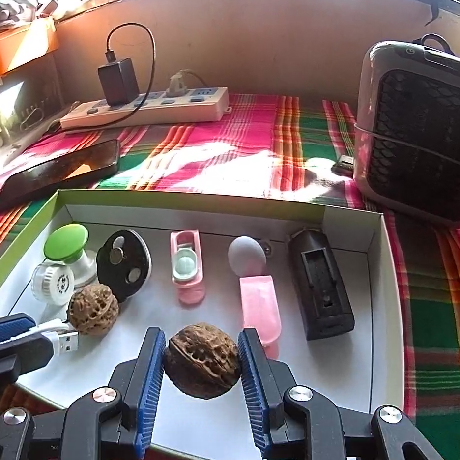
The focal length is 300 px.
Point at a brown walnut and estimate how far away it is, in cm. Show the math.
Location: (201, 358)
Edges: (178, 332), (227, 391)
Apparent size = √((227 − 178)² + (391 − 332)²) = 77 px
Actual size ≈ 2.8 cm
Depth = focal length × actual size ÷ apparent size = 300 × 2.8 ÷ 77 = 10.9 cm
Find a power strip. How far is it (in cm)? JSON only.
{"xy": [199, 105], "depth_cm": 34.0}
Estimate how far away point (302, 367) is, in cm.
14.1
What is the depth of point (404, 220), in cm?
19.8
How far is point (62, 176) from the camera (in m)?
0.290
